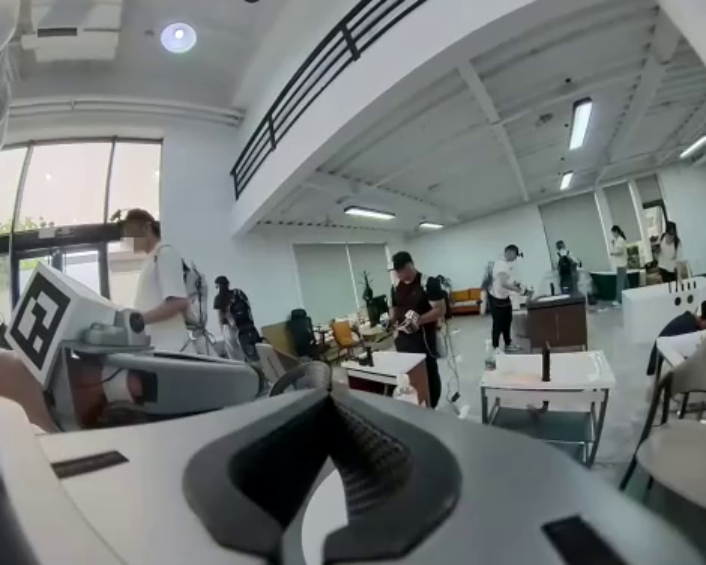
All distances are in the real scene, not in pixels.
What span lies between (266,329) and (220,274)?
1.25m

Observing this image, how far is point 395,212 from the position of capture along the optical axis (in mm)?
4515

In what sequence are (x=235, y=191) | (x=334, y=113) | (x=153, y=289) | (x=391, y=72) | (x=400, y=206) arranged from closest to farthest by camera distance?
1. (x=153, y=289)
2. (x=391, y=72)
3. (x=334, y=113)
4. (x=235, y=191)
5. (x=400, y=206)

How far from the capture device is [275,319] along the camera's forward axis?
395.3 cm

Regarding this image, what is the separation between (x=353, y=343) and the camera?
4255mm

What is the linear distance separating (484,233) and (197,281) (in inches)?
226.81

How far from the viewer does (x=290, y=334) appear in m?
4.11

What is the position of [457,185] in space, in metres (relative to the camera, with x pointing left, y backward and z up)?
(-1.854, -3.629, 1.694)

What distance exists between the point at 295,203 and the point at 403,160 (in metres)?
1.75

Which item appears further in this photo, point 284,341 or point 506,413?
point 284,341

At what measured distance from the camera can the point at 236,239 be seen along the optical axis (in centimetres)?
353.3

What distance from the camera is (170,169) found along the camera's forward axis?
2.73 m

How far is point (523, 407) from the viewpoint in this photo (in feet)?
4.00

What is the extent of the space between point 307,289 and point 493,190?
4.28 metres

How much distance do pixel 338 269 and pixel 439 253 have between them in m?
2.76

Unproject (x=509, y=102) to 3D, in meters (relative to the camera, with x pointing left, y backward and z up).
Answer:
(-1.559, -1.606, 1.729)

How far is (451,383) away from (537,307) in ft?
5.04

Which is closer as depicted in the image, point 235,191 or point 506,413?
point 506,413

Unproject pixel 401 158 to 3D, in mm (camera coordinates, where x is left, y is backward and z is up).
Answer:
(-626, -2593, 1546)

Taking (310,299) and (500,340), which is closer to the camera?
(500,340)

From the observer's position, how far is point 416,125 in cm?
197.4

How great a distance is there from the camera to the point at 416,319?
1.87 m

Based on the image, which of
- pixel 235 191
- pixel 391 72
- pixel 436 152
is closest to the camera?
pixel 391 72
